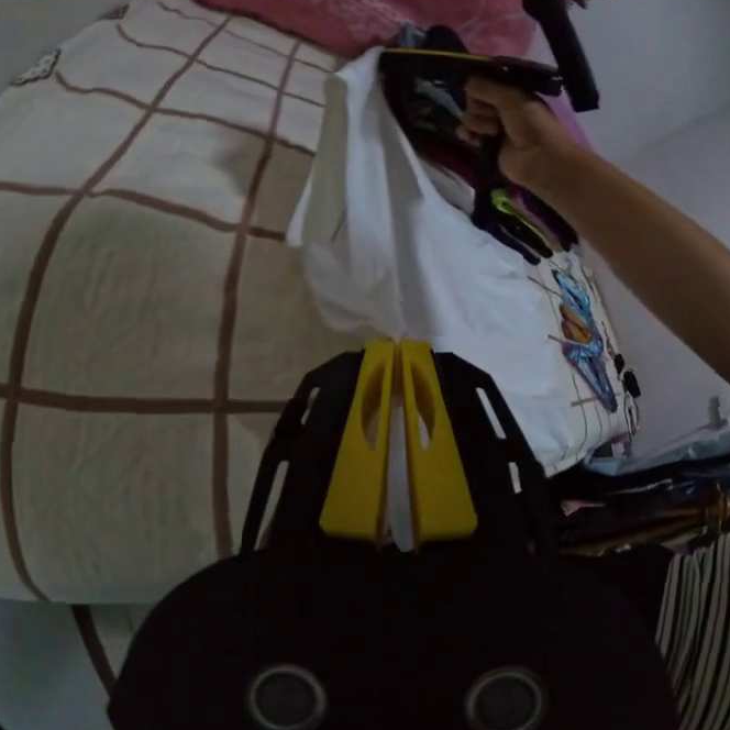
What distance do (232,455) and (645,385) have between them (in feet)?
6.32

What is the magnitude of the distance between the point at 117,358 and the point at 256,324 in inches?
5.25

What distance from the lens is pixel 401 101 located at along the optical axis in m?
0.42

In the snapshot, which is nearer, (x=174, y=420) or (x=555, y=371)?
(x=174, y=420)

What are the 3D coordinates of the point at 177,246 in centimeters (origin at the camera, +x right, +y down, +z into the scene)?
(-18.6, -11.2, 26.0)

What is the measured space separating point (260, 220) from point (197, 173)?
0.327 ft

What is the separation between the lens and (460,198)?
63.1cm

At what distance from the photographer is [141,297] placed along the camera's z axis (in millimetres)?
231

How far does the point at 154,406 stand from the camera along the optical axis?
0.22 m

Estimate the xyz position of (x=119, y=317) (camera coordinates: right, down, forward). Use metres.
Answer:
(-0.211, -0.037, 0.215)

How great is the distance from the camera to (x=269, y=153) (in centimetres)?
36.3

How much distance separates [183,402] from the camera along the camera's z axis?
23.6cm

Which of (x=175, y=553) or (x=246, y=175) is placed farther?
(x=246, y=175)

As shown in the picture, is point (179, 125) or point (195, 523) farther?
point (179, 125)

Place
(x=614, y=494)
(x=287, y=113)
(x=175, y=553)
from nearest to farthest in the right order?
(x=175, y=553), (x=287, y=113), (x=614, y=494)

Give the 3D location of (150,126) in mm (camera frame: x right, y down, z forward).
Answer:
(-279, -291, 261)

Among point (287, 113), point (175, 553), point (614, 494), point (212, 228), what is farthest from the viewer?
point (614, 494)

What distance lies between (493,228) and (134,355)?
2.570 ft

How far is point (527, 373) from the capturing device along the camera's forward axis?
58.7 cm

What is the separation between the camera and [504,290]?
24.93 inches

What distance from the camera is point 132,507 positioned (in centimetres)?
18.9

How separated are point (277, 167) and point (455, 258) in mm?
350

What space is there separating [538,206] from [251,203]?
651 millimetres
